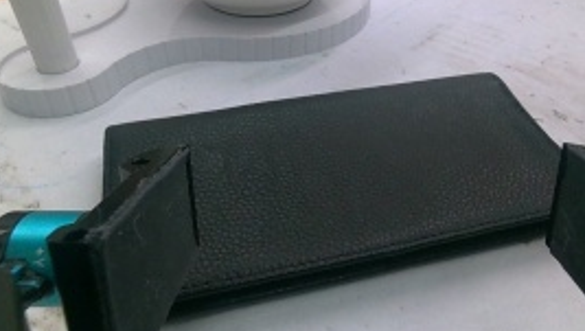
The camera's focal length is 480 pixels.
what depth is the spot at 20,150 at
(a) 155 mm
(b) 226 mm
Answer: b
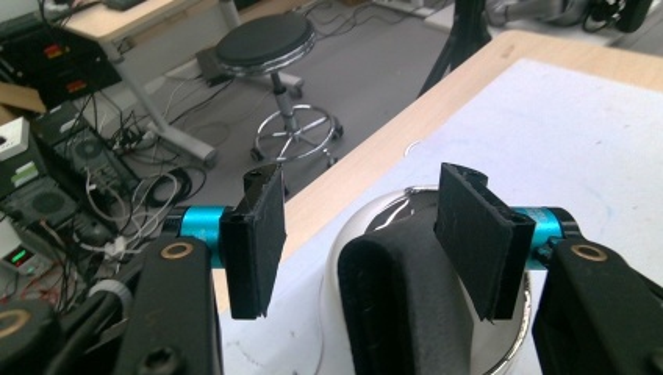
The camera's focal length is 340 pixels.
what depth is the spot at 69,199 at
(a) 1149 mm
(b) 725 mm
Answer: a
